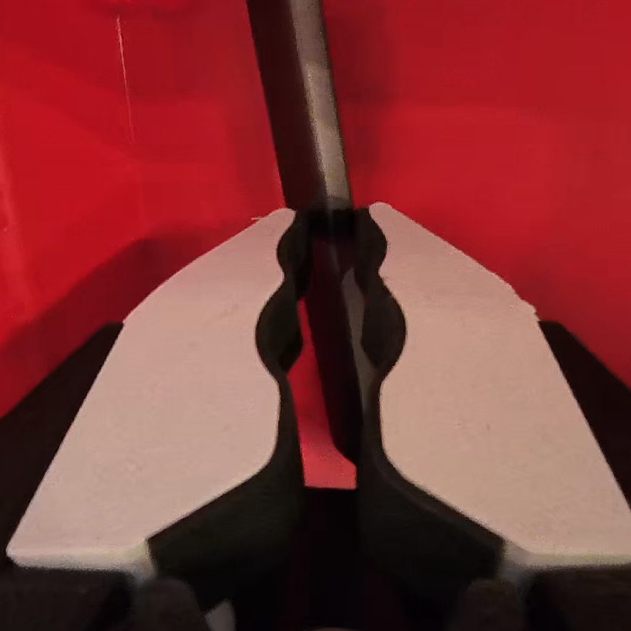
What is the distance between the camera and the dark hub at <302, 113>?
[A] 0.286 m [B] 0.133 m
[B]
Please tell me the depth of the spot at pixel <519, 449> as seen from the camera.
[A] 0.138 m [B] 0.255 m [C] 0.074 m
[C]
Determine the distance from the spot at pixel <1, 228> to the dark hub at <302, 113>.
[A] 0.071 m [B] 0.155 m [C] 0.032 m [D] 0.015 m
[A]
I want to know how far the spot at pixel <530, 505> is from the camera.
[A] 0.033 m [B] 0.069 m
[B]
